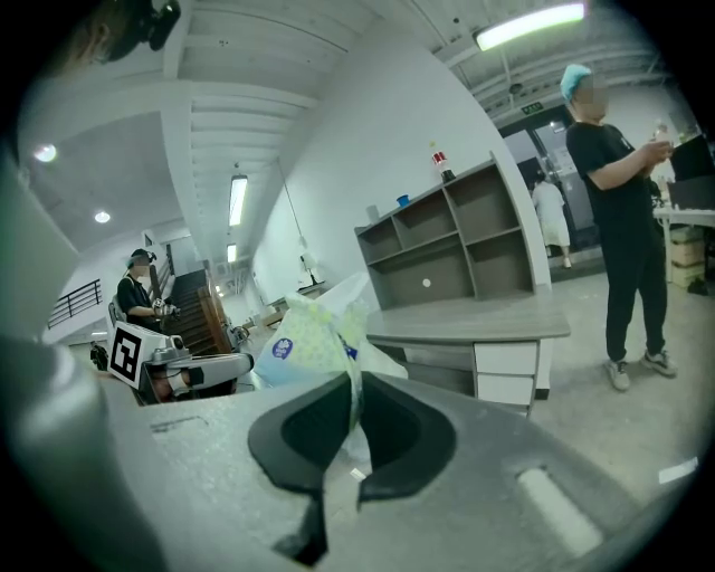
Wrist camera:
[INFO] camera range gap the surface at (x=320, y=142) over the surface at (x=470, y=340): 0.8 m.
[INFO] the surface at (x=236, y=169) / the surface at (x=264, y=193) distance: 0.8 m.
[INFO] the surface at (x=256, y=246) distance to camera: 3.6 m.
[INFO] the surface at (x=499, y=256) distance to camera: 0.7 m.
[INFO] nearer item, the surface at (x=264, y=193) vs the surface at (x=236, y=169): The surface at (x=236, y=169).
